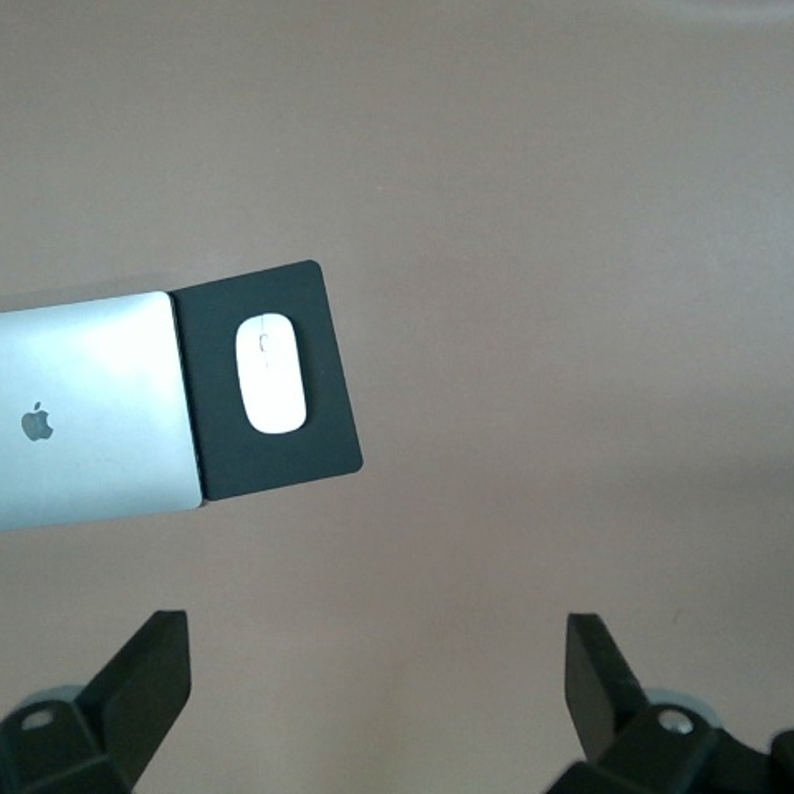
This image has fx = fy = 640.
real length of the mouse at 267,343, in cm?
Approximately 11.5 cm.

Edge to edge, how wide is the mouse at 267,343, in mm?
It's about 61 mm across.

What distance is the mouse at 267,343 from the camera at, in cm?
Looks like 60.9 cm.

